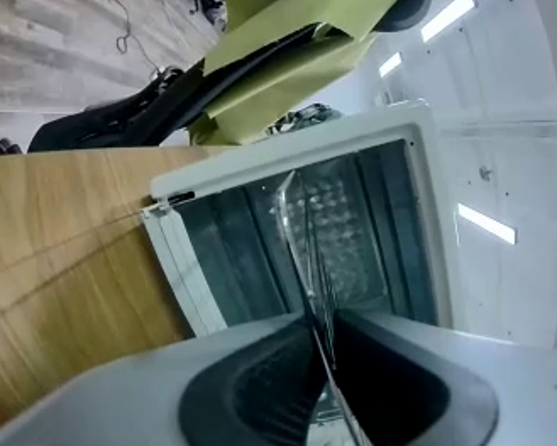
greater camera distance (the spot at pixel (x=227, y=301), the spot at pixel (x=515, y=87)) ... the spot at pixel (x=515, y=87)
the spot at pixel (x=126, y=70) camera distance ... 140.3 cm
depth of the spot at pixel (x=190, y=146) ... 37.1 cm
farther from camera (the spot at pixel (x=385, y=19) vs the spot at pixel (x=117, y=66)) ... the spot at pixel (x=117, y=66)
the spot at pixel (x=190, y=146) to the spot at pixel (x=400, y=12) dist ... 37.2 cm
